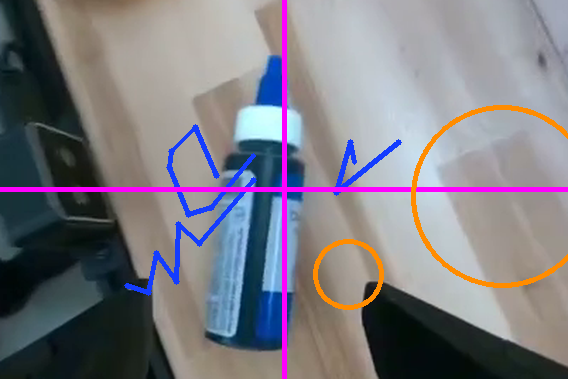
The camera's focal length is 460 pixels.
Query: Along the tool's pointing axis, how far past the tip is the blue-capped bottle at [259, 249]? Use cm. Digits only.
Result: 6.9
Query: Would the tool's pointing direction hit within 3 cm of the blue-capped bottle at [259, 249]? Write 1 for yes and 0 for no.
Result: 1
